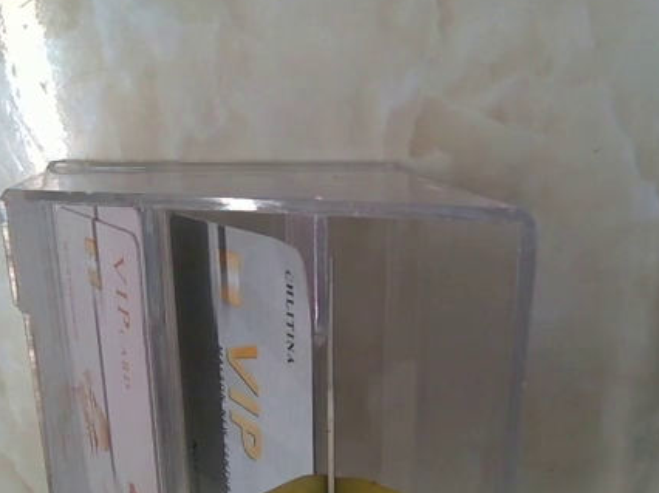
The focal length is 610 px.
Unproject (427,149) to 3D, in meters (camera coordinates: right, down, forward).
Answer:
(0.024, -0.024, 0.153)

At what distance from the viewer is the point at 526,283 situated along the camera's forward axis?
0.514 ft

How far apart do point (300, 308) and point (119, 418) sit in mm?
68

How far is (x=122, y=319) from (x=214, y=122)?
0.179 feet

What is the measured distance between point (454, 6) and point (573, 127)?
0.133 feet

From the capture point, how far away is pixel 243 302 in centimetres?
12.4

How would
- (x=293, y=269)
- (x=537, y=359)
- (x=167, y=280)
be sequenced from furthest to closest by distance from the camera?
(x=537, y=359) > (x=167, y=280) > (x=293, y=269)

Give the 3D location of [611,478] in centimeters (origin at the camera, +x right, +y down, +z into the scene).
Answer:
(7.9, 6.4, 16.4)

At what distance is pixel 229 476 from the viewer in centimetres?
13.9

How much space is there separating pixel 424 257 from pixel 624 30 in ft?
0.231

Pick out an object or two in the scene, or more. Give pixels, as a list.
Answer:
- clear plastic tray (455, 351)
- thin credit card (330, 367)

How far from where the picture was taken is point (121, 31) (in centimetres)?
15.6

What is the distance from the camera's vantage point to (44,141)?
164mm

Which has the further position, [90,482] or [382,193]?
[90,482]

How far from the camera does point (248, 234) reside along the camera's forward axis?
121 mm

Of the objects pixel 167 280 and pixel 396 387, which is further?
pixel 396 387

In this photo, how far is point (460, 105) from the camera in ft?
0.492

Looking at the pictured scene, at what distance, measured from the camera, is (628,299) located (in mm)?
154
